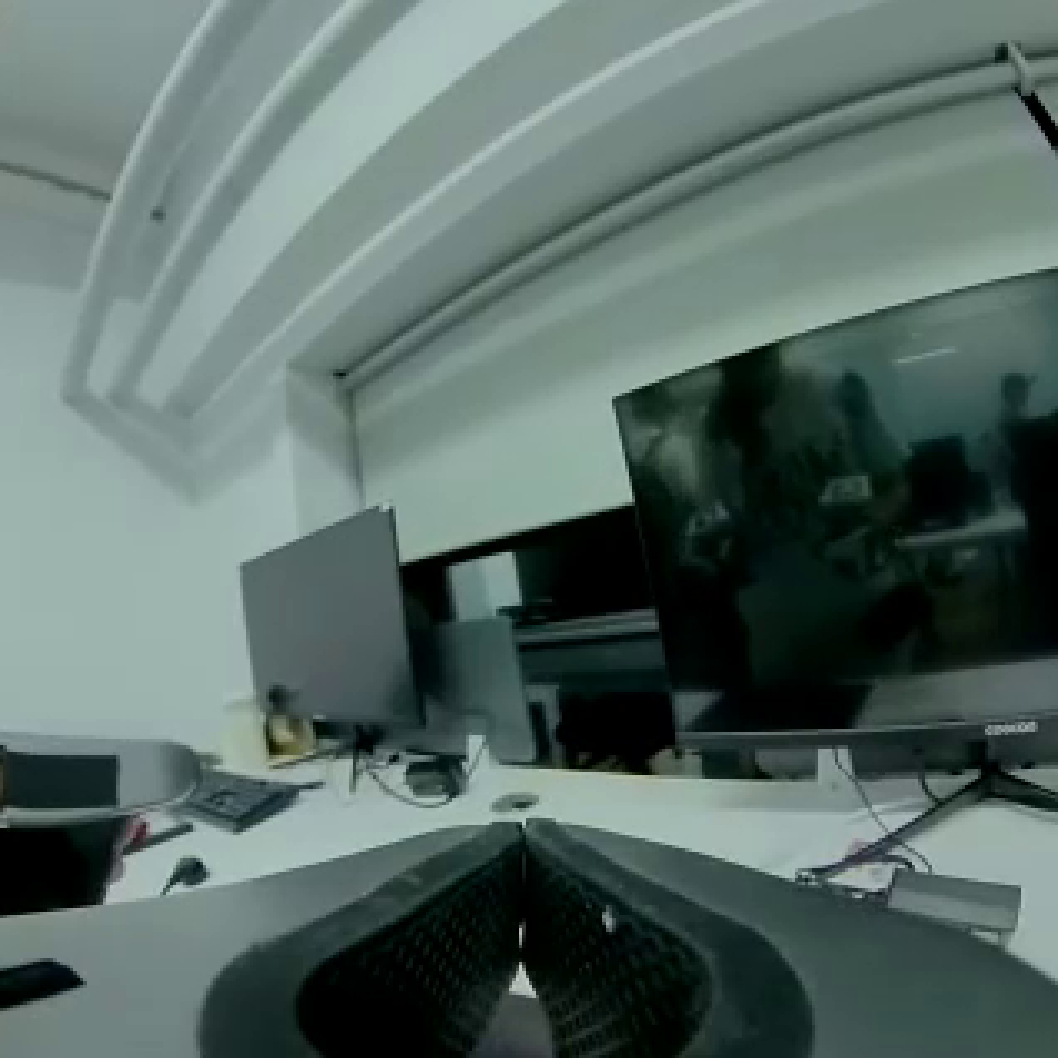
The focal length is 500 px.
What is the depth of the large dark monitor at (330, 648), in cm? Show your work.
True size ≈ 35.4 cm
Opposite edges: (314, 534), (341, 722)
Apparent size = sqrt((341 - 314)^2 + (722 - 534)^2) = 190 px
Depth = focal length * true size / apparent size = 500 * 35.4 / 190 = 93.2 cm
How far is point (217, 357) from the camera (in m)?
1.418
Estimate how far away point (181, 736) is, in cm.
157.4
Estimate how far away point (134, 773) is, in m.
0.148
